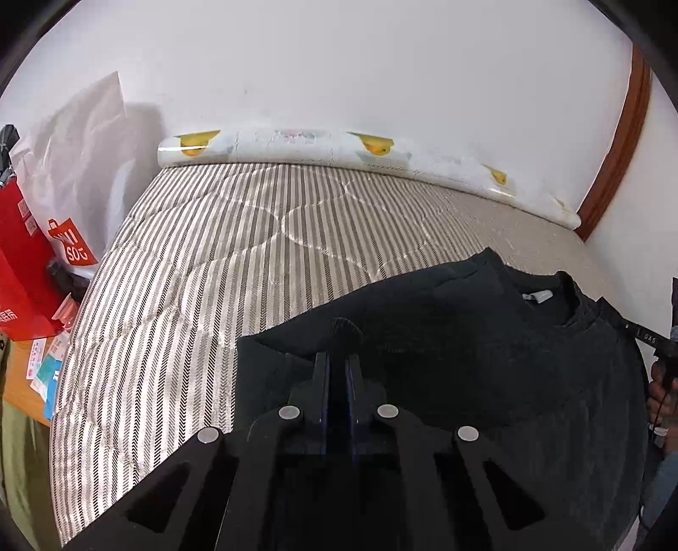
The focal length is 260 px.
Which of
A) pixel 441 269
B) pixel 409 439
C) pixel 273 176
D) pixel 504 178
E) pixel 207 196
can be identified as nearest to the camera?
pixel 409 439

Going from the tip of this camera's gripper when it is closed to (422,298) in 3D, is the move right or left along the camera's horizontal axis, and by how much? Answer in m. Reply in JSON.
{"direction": "right", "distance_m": 0.061}

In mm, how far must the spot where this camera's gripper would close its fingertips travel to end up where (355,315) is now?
40

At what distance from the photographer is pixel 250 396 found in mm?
118

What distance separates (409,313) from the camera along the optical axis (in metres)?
0.170

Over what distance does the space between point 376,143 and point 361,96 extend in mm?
77

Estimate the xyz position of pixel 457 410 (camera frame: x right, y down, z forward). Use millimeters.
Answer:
(74, 71, 136)

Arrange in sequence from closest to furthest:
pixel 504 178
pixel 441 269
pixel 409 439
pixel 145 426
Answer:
pixel 409 439 → pixel 145 426 → pixel 441 269 → pixel 504 178

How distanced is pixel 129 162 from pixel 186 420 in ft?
1.114

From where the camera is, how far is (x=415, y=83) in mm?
270

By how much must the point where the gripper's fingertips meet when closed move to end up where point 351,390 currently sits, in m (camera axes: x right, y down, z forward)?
(0.006, 0.001, -0.037)

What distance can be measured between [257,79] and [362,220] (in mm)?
247

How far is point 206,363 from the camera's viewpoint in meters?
0.139

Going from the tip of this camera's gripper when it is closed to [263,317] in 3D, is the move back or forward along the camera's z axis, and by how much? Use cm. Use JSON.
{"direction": "forward", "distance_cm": 3.5}

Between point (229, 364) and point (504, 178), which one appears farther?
point (504, 178)

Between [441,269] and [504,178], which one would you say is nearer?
[441,269]

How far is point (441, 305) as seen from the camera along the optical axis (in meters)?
0.178

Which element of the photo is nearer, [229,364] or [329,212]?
[229,364]

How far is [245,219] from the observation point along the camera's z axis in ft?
0.735

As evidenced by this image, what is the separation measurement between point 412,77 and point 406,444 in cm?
41.1

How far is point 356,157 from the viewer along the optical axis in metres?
0.303

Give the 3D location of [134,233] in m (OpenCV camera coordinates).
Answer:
(-0.195, -0.059, 0.193)

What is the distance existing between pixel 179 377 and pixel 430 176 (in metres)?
0.379

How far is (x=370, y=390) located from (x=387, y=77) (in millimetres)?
380

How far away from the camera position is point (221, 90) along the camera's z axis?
0.245 meters

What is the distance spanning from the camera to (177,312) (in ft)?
0.509

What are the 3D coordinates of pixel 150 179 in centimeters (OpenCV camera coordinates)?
(-26.2, -16.2, 27.4)
